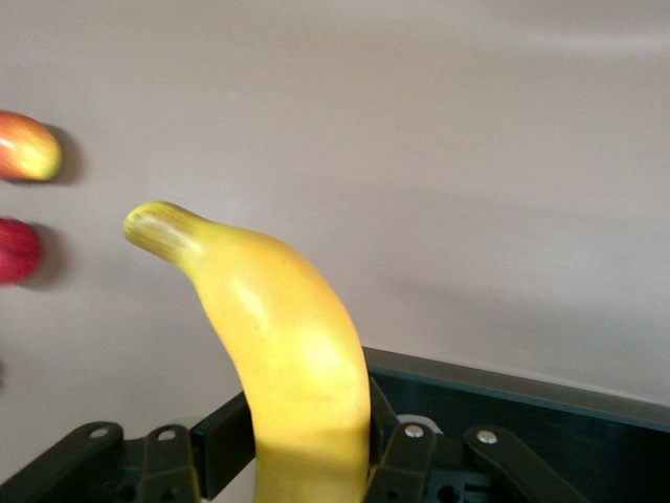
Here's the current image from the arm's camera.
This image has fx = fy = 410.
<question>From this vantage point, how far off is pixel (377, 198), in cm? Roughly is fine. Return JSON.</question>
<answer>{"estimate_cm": 37}</answer>
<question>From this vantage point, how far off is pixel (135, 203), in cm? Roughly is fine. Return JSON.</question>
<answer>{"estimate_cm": 40}</answer>
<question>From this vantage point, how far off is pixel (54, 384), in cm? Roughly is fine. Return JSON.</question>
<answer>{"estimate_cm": 41}</answer>
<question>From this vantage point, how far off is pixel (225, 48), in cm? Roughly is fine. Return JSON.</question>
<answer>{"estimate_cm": 39}</answer>
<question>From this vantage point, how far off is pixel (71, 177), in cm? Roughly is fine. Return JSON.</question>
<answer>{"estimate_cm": 41}</answer>
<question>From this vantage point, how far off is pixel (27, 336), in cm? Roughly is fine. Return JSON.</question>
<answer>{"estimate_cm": 42}</answer>
